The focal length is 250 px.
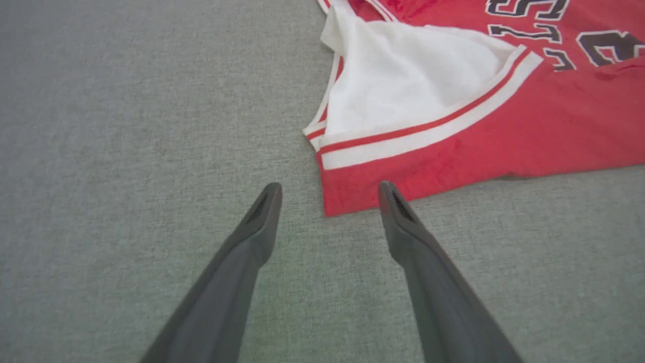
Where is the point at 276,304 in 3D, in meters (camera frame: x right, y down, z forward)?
(-0.022, 0.065, 0.119)

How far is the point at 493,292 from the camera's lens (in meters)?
0.12

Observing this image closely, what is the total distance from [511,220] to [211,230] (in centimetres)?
16.4

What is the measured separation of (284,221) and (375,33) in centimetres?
12.5

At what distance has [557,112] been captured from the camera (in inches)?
5.90

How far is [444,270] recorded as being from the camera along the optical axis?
0.215ft

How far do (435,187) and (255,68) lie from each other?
0.14m

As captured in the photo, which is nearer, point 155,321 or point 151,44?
point 155,321

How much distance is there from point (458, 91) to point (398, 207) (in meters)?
0.10

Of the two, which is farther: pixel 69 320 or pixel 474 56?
pixel 474 56

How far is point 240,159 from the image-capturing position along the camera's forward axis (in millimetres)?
142

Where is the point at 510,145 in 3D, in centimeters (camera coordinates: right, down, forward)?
(11.1, -1.6, 14.1)

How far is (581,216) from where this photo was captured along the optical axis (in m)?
0.14

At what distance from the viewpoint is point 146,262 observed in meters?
0.12

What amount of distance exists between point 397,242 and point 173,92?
0.16 m

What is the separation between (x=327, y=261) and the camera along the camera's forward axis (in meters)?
0.12

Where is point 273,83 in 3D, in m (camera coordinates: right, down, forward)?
(-0.032, -0.059, 0.162)

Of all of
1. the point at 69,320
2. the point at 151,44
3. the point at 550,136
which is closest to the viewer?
the point at 69,320

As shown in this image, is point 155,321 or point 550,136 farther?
point 550,136

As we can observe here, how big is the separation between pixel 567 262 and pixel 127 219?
0.24 metres

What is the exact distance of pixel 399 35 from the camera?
14.8 centimetres

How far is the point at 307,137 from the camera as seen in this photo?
14.5 centimetres

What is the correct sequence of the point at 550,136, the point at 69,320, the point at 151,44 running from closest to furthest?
the point at 69,320 < the point at 550,136 < the point at 151,44
